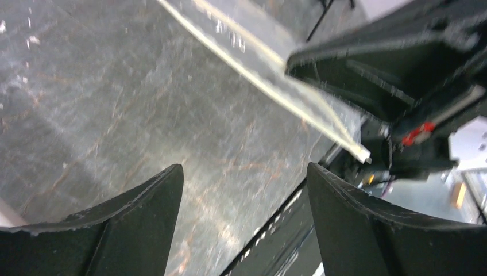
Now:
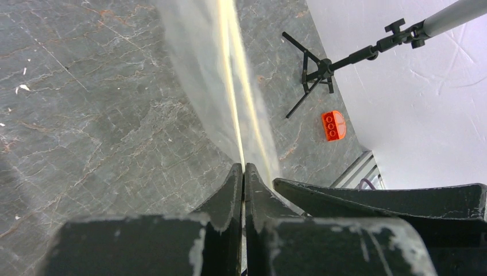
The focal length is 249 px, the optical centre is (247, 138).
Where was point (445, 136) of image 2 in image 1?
out of view
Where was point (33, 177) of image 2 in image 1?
[68, 127]
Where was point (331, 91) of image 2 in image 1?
[353, 6]
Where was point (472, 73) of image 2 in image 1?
out of view
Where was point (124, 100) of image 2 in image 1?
[135, 41]
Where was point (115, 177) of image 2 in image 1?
[144, 120]
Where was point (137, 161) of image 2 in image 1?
[162, 102]
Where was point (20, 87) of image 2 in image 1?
[30, 39]
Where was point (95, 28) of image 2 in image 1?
out of view
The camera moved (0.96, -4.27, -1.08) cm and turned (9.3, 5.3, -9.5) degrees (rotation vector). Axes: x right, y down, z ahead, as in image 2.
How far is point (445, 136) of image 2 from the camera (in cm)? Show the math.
Match in image 1: out of view, so can't triangulate
Depth ≈ 54.1 cm
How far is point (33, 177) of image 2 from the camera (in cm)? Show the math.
Match in image 1: (68, 127)
Lens distortion: small
Without the rotation = (68, 127) rotated by (-9.3, -5.3, 9.5) degrees = (33, 134)
Parallax in y = 134 - 177 = -43 px
Pixels from centre = 134 - 138 = -4 px
Depth = (focal length * move down - pixels from centre * move ahead) / parallax = (249 * (-4.27) - (-4) * (-1.08)) / (-43) = (-1063.23 - 4.32) / (-43) = -1067.55 / (-43) = 24.8 cm
